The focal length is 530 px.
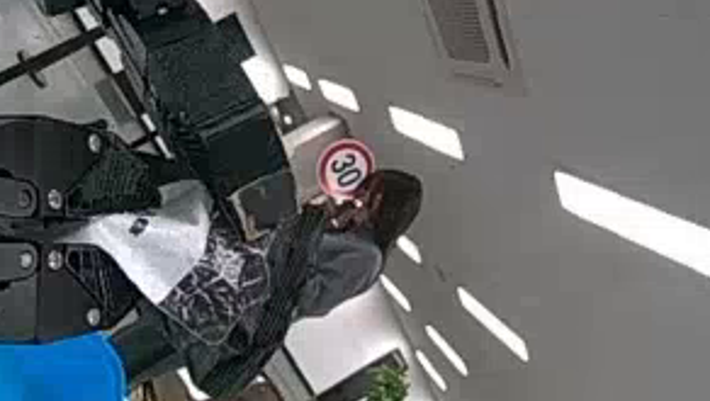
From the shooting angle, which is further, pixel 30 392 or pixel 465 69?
pixel 465 69

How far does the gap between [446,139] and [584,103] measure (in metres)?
1.533

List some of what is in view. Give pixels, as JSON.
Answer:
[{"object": "black packet", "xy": [220, 290]}]

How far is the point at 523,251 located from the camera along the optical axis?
4038 mm

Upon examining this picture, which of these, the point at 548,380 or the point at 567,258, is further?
the point at 548,380

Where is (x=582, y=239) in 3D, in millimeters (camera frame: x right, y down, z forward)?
(1404, 245, 3343)

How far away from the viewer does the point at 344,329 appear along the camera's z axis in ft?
25.266

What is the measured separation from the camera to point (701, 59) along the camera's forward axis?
214.7 centimetres

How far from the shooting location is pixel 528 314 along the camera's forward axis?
4413 millimetres

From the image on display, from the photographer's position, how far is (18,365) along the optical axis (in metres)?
0.524

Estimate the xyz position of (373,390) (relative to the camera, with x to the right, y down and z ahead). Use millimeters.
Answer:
(257, 2733, 7492)

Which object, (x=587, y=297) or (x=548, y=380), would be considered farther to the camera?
(x=548, y=380)

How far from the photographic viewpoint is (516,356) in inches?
195.43

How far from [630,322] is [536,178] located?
104.4 centimetres

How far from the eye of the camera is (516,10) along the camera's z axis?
117.69 inches

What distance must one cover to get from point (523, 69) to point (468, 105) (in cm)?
74.0

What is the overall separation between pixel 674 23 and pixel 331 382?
6.550 metres

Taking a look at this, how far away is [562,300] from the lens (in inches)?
151.71
